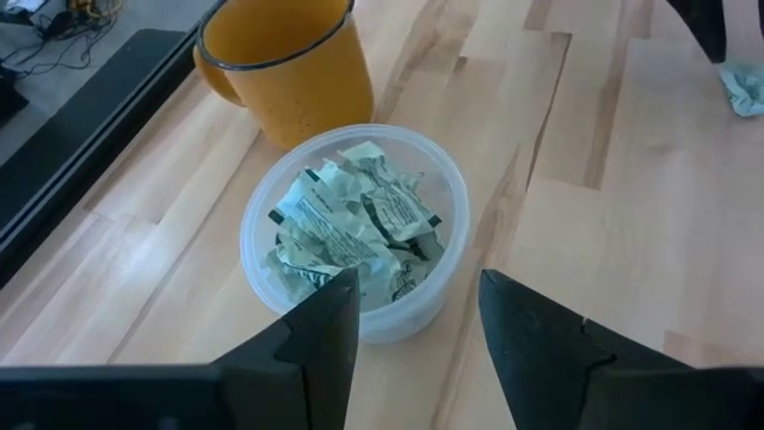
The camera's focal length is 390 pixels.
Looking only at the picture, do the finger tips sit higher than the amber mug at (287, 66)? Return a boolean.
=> False
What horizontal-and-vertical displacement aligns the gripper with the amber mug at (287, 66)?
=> 7.0 centimeters left, 6.2 centimeters up
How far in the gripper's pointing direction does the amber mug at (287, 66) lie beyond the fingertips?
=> Approx. 15.3 centimeters
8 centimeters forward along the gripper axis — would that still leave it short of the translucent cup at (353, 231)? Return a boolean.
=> False
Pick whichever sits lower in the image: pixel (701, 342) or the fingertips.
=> Pixel (701, 342)
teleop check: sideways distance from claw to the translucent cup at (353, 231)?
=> 2.4 centimeters left
